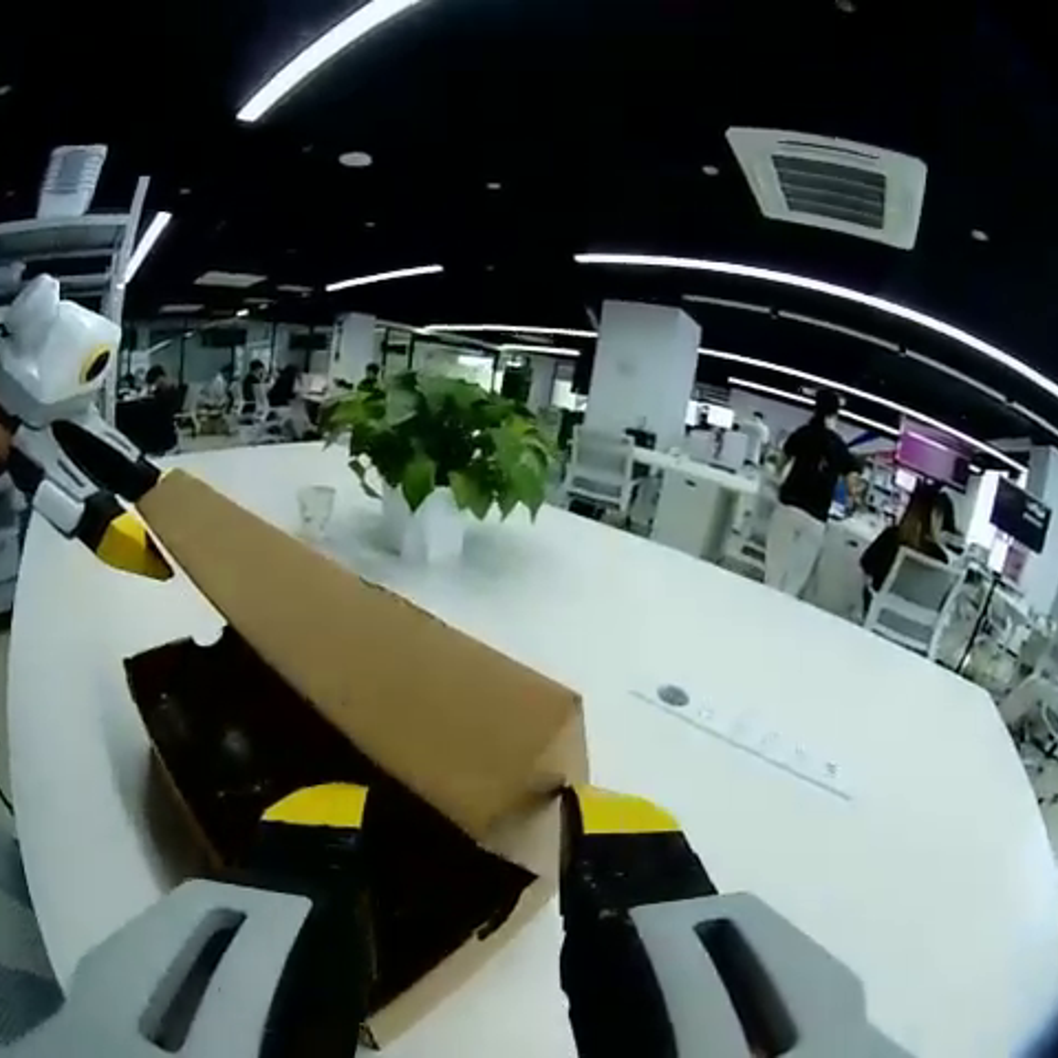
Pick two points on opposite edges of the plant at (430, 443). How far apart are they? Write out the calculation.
True size ≈ 34.6 cm
Edges: (326, 425), (550, 464)
Apparent size = √((550 − 326)² + (464 − 425)²) = 227 px
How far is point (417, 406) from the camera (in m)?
0.59
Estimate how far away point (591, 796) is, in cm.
9.6
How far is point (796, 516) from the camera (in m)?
2.16
